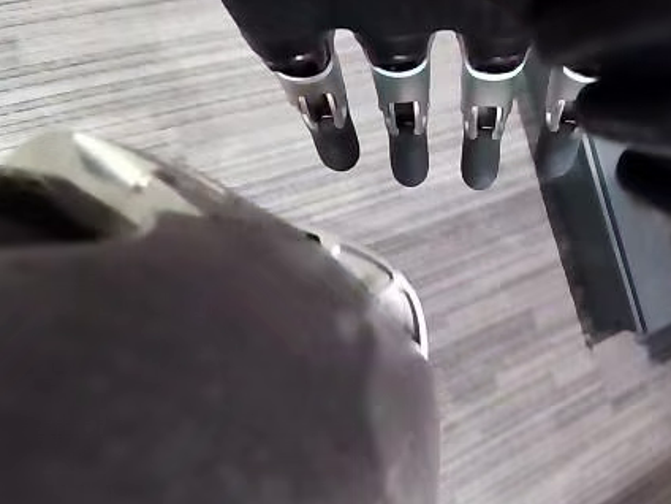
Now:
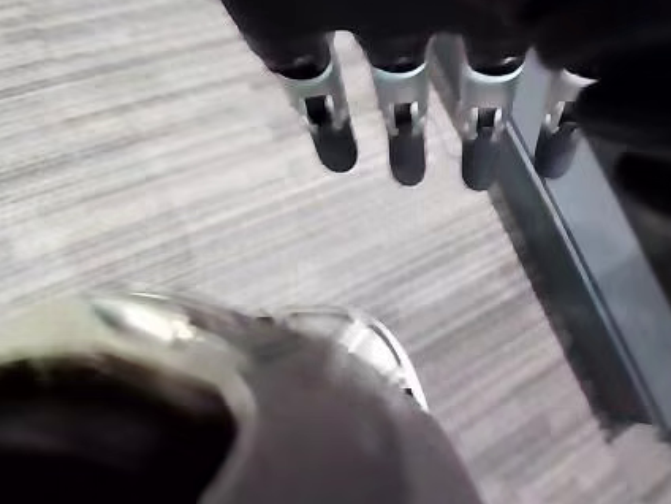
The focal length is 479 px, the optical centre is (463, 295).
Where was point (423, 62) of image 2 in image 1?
on the gripper
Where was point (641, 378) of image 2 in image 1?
[632, 285]
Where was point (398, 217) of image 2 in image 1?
hidden
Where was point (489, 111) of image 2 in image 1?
on the gripper
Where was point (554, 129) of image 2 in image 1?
on the gripper
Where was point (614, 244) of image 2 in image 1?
hidden
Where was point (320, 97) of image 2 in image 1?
on the gripper
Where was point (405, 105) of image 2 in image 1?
on the gripper
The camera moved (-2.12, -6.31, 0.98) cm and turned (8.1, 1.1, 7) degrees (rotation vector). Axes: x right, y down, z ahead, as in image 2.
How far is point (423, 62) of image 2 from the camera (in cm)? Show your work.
Same point in image 1: it moves with the camera, so can't triangulate
Estimated depth: about 13.4 cm
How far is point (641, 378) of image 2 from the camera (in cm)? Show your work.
Same point in image 1: (632, 285)
Lens distortion: small
With the camera's turn undone = (632, 285) rotated by (-8.1, -1.1, -7) degrees = (624, 333)
Shift in y = 333 - 378 = -45 px
Pixels from centre = 333 - 295 = 38 px
Depth = (focal length * move down - pixels from centre * move ahead) / shift = (479 * (-6.31) - 38 * 0.98) / (-45) = (-3022.49 - 37.24) / (-45) = -3059.73 / (-45) = 68.0 cm
